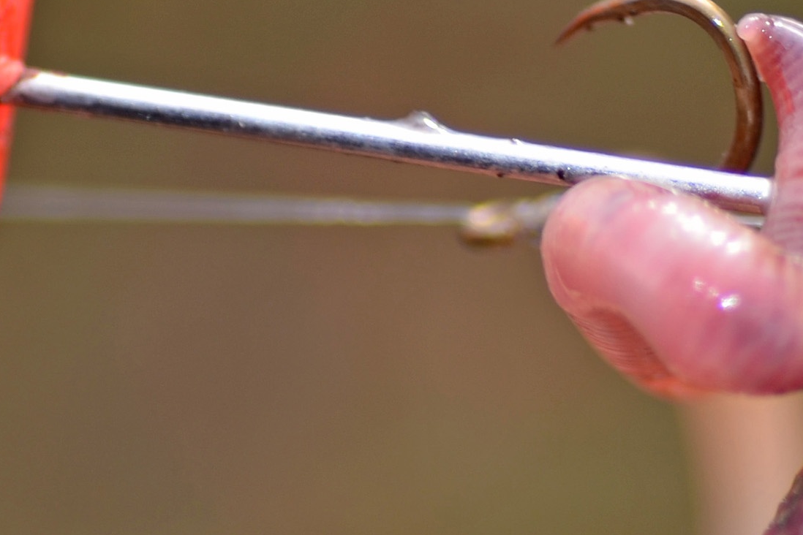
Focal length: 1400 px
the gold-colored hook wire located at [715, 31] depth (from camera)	2.2in
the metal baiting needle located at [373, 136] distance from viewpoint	2.2in
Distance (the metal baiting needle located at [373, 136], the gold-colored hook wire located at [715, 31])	0.6in
